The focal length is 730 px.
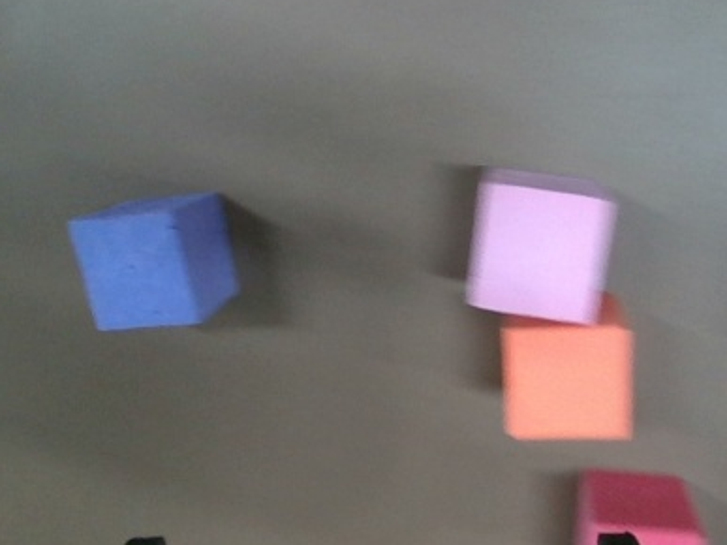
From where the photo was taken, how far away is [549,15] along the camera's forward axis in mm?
370

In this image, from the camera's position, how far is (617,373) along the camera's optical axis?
0.346m

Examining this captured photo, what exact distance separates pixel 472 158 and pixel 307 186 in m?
0.095

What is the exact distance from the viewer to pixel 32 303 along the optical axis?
0.475 m

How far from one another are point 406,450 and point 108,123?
262 mm

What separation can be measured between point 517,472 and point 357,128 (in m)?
0.227

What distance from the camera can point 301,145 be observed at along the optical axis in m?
0.415

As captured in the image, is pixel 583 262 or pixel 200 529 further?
pixel 200 529

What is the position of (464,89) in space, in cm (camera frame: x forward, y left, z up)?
(38.8, -5.5, 9.8)

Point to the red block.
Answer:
(641,536)

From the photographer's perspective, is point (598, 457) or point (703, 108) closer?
point (703, 108)

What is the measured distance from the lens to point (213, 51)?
0.411m

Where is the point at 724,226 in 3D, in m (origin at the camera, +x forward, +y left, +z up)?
(0.378, -0.196, 0.025)

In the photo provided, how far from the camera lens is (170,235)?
14.77 inches

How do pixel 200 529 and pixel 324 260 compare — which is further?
pixel 200 529

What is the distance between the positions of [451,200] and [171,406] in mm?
223

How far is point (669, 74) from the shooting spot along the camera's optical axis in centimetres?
36.4

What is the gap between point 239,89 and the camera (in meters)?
0.414
